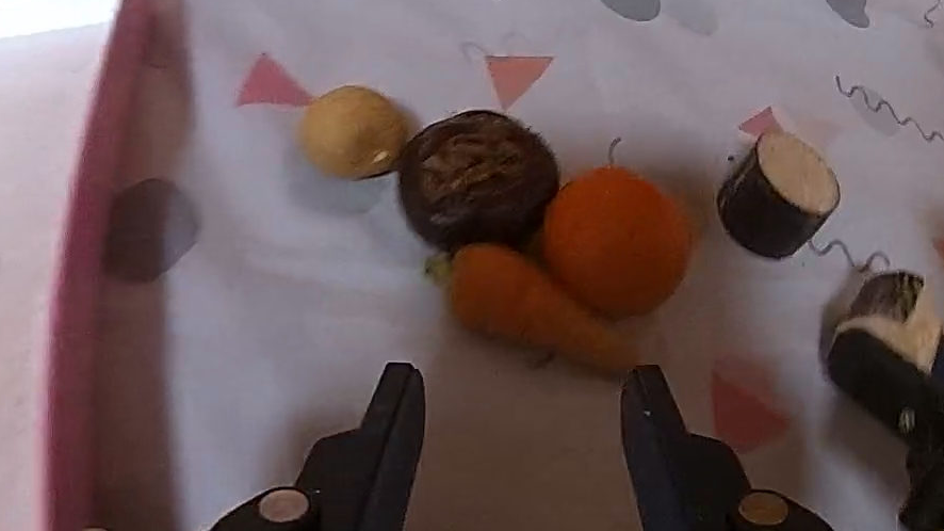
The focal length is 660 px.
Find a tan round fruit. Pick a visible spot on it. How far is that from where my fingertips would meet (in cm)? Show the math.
Where the fingertips would meet: at (518, 378), depth ~ 13.1 cm
Tan round fruit: at (356, 131), depth ~ 16.7 cm
Forward = object depth - fingertip depth = 16.7 - 13.1 = 3.6 cm
Right of the fingertips ~ -4.2 cm
Down from the fingertips ~ -5.5 cm
Total distance = sqrt(forward**2 + right**2 + down**2) = sqrt(3.6**2 + (-4.2)**2 + (-5.5)**2) = 7.8 cm
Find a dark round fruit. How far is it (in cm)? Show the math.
Pixel: (481, 179)
Edges: (398, 188), (557, 170)
Size in the image = sqrt((557 - 398)**2 + (188 - 170)**2) = 160 px
True size ~ 4.1 cm
Depth = focal length * true size / size in the image = 660 * 4.1 / 160 = 16.9 cm
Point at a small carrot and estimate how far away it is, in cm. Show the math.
Pixel: (499, 294)
Edges: (524, 343), (546, 273)
Size in the image = sqrt((546 - 524)**2 + (343 - 273)**2) = 73 px
True size ~ 1.7 cm
Depth = focal length * true size / size in the image = 660 * 1.7 / 73 = 15.4 cm
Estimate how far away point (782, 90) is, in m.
0.264
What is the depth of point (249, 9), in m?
0.203
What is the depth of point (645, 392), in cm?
10.7
